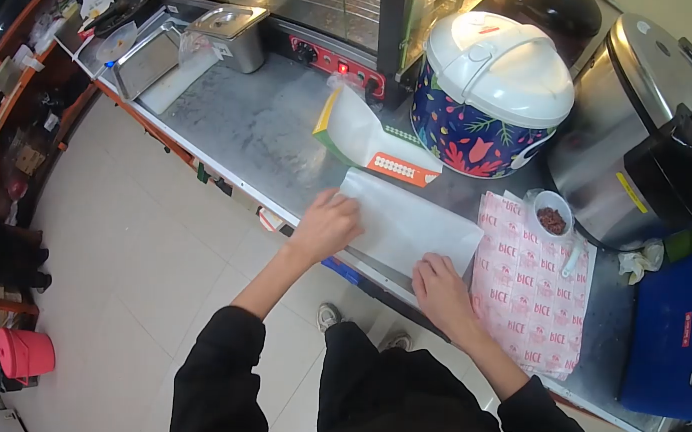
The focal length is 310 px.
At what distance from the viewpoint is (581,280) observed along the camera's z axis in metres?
0.46

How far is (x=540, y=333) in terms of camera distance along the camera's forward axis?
0.42 metres

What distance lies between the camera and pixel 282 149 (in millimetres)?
570

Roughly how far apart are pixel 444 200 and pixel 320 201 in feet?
0.76

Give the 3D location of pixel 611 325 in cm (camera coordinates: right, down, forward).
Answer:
(53.4, 21.5, 41.9)

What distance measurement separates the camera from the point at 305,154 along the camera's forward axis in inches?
22.34

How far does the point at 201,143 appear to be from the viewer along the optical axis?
58.4cm

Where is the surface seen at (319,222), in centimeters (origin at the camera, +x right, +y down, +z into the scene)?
(-3.6, 0.9, 41.9)

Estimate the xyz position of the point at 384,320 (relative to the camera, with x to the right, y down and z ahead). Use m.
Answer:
(0.167, 0.461, 1.306)

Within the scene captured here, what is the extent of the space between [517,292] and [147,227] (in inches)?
78.43

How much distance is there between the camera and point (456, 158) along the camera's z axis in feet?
1.61

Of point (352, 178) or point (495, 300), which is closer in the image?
point (495, 300)

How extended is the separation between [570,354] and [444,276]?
0.995 ft

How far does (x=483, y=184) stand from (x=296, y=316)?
3.174ft

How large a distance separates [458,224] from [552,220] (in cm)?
19.3

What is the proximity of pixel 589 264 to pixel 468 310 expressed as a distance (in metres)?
0.34

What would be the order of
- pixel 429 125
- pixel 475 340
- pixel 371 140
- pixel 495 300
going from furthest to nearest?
1. pixel 371 140
2. pixel 429 125
3. pixel 495 300
4. pixel 475 340

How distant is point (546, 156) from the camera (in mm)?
498

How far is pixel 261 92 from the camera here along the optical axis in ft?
2.08

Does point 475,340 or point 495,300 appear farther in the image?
point 495,300

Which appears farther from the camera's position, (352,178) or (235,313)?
(352,178)

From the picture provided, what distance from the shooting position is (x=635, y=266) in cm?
43.0

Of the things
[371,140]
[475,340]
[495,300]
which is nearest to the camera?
[475,340]
